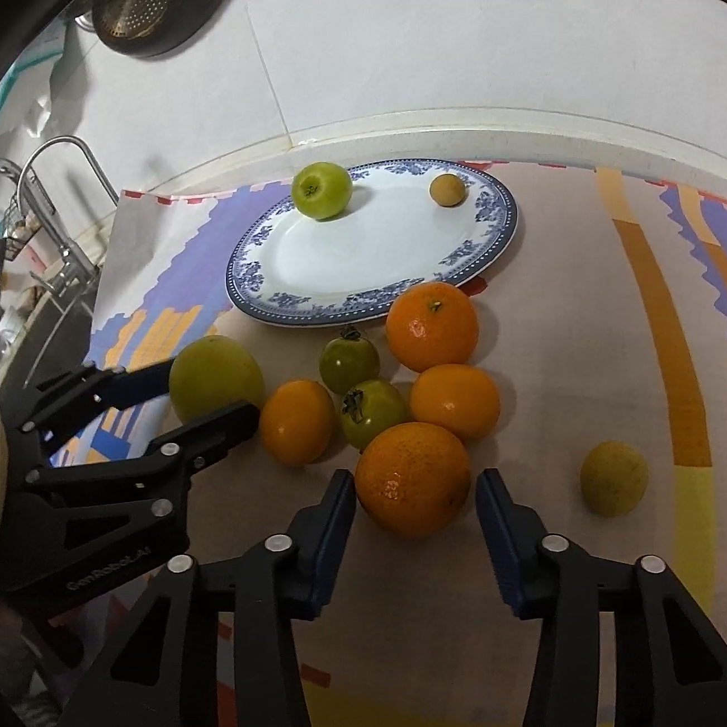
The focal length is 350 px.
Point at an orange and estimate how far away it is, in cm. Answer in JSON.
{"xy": [412, 475], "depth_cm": 10.2}
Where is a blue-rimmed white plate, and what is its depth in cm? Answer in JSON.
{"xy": [294, 268], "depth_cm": 22.5}
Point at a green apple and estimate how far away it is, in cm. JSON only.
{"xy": [322, 188], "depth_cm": 22.5}
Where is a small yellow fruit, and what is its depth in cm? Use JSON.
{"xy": [614, 473], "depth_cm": 10.4}
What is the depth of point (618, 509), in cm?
10.4
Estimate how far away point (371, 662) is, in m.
0.10
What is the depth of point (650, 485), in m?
0.12
